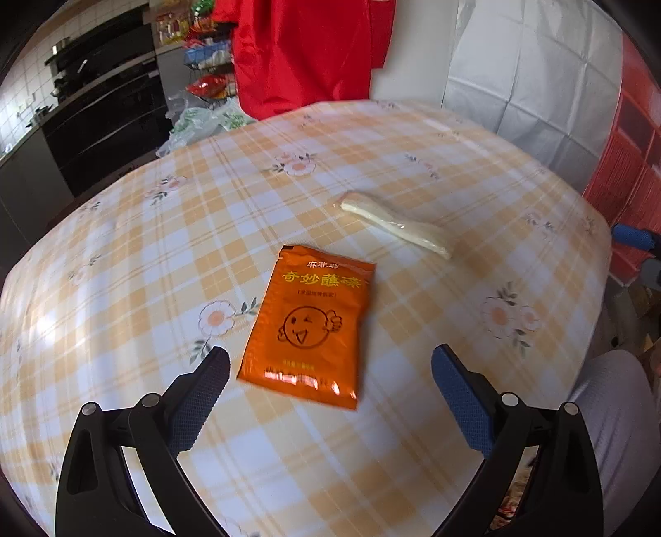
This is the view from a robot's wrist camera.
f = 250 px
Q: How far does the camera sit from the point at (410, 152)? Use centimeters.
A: The depth is 33.4 cm.
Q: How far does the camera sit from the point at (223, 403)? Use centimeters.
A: The depth is 14.0 cm.
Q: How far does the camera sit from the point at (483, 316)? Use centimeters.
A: The depth is 18.0 cm.
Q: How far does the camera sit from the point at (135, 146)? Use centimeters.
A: The depth is 119.1 cm.
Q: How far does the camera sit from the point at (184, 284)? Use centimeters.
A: The depth is 19.3 cm.
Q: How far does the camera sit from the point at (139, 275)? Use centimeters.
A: The depth is 19.7 cm.
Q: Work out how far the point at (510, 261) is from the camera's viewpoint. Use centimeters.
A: Looks like 21.6 cm.
